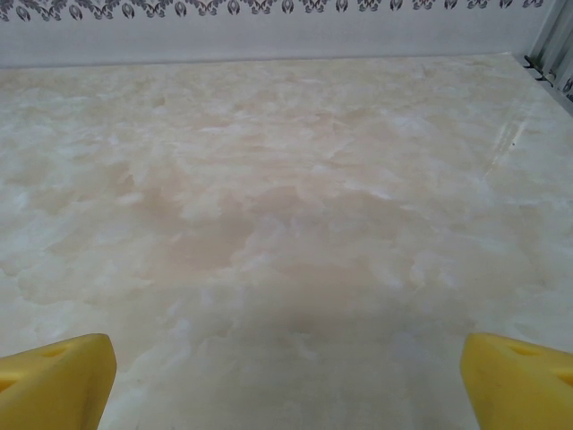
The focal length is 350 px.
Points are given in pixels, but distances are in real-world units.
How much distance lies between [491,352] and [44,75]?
47.3cm

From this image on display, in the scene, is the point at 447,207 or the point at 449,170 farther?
the point at 449,170

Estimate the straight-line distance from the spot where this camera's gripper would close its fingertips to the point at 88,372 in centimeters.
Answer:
4.9

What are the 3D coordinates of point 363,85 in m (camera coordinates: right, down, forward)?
(0.076, -0.132, 0.349)

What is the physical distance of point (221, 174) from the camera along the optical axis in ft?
0.867

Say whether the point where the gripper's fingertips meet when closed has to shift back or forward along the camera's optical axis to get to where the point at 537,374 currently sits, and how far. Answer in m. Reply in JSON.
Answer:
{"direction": "back", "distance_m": 0.025}

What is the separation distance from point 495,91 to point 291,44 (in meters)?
0.229

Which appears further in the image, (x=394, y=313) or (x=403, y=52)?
(x=403, y=52)

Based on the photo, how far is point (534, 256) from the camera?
0.207 meters

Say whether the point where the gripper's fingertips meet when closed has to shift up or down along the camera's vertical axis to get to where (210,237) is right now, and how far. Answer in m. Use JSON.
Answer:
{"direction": "up", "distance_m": 0.023}

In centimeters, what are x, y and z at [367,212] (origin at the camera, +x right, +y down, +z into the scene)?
(5.4, -0.4, 23.4)

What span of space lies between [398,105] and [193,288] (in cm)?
24.5

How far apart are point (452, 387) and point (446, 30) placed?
1.315 ft

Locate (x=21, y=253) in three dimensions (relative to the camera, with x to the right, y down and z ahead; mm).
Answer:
(-166, 22, 219)

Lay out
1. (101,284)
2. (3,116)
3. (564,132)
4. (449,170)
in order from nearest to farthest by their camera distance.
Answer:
(101,284) → (449,170) → (564,132) → (3,116)

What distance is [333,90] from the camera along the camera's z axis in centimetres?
34.3

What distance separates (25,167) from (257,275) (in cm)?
21.7

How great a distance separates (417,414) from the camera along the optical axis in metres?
0.153

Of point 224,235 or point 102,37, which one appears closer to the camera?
point 224,235

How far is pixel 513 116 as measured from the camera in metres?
0.306

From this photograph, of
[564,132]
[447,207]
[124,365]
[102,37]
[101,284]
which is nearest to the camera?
[124,365]

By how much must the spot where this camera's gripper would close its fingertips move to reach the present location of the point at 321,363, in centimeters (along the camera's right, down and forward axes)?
(1.6, 3.4, 7.6)

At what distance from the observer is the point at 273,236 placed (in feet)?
0.730

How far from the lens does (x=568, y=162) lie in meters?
0.263

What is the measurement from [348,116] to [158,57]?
0.849 feet

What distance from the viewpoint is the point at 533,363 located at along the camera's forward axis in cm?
7.2

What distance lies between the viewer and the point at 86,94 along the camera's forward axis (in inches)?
13.86
